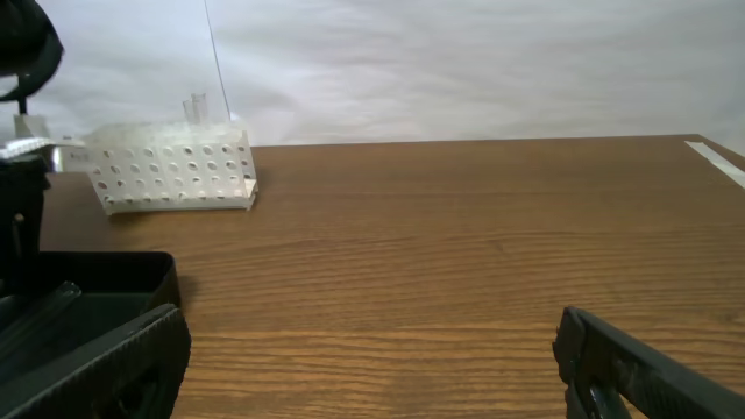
[request] Which half of the photo, right or left, would you crop off to get rid of the part of the rack at pixel [175, 172]?
A) right B) left
[reply] B
[request] If each half of the frame held a separate inventory, which half's inventory, left or right, would contain the tray at pixel [106, 274]?
A) right B) left
[reply] B
